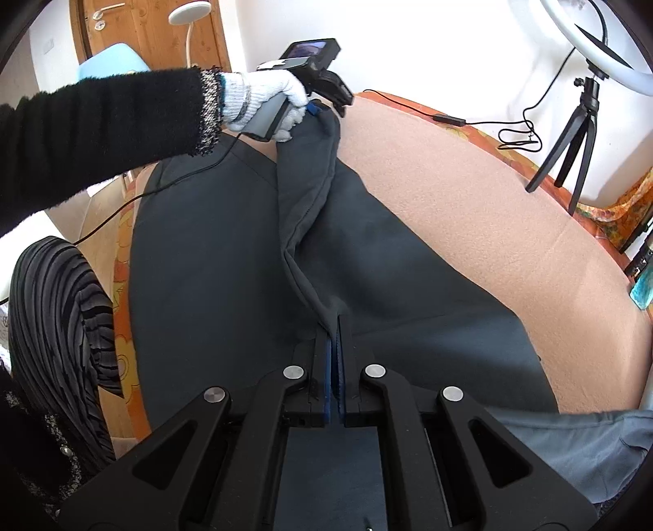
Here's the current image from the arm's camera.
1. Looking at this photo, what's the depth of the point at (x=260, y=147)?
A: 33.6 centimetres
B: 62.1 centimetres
A
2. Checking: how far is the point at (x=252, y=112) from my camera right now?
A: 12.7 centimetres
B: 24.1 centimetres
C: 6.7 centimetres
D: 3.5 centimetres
B
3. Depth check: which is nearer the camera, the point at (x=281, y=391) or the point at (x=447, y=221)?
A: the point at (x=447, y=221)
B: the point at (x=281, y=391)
B
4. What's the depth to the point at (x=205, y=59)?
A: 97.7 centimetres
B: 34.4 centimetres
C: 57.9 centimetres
A
